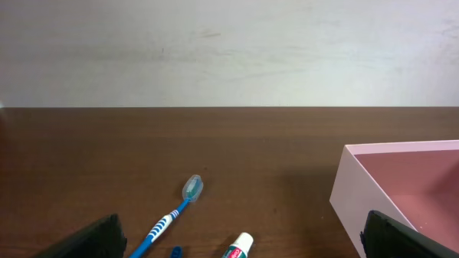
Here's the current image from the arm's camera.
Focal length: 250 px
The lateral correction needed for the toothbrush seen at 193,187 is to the left.
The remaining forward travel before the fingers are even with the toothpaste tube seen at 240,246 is eleven centimetres.
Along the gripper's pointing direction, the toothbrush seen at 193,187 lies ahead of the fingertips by twenty centimetres.
